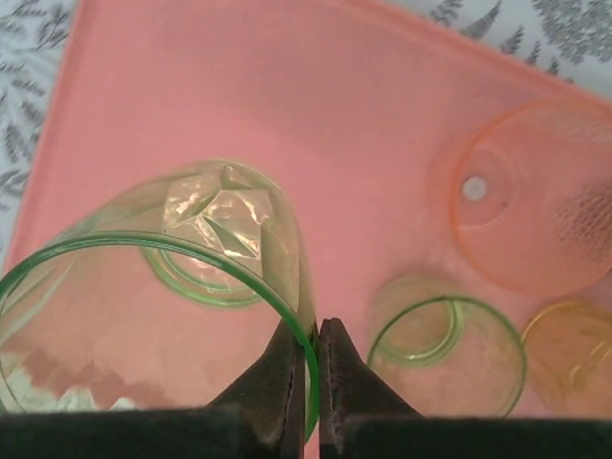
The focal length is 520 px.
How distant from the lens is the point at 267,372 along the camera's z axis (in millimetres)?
98

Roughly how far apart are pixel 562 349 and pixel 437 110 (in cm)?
14.3

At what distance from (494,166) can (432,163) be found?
35 mm

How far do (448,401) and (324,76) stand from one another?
0.207 meters

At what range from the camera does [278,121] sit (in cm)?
29.1

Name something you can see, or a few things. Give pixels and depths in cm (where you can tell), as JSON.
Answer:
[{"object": "amber tumbler", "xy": [586, 341], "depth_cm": 24.9}, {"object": "pink glass", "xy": [546, 195]}, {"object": "tray", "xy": [227, 63], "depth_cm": 28.7}, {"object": "green glass", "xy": [148, 295]}]

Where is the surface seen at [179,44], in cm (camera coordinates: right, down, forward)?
(-6.7, -9.8, 28.5)

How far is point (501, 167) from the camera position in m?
0.294

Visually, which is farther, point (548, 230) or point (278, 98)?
point (278, 98)

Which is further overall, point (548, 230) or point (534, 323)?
point (534, 323)

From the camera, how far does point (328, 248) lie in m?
0.302

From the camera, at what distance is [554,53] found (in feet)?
0.945

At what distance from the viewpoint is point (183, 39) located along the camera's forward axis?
0.935 feet

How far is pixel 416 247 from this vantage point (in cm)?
30.2

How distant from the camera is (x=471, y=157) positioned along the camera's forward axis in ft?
0.962

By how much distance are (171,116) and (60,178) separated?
7.2 centimetres

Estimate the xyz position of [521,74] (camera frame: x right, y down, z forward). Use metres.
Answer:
(0.118, -0.084, 0.285)
